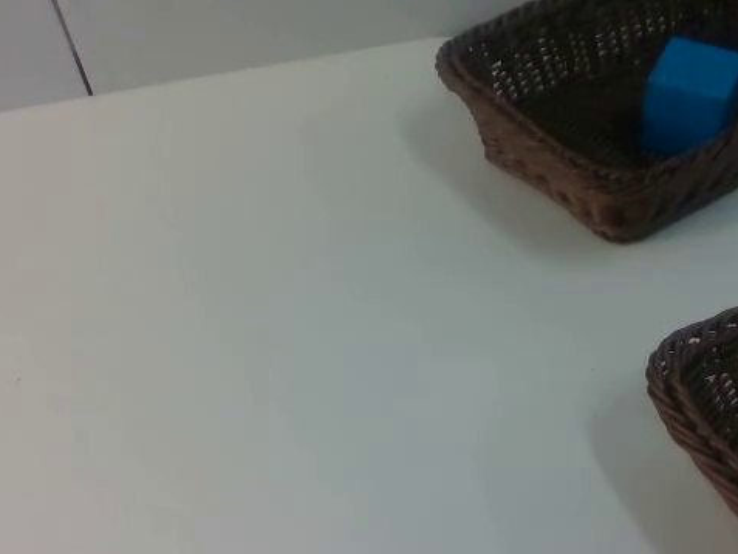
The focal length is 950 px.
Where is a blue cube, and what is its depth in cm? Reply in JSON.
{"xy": [695, 78], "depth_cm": 57.8}
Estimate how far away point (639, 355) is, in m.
0.527
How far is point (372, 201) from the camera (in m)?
0.622
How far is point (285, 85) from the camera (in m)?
0.712
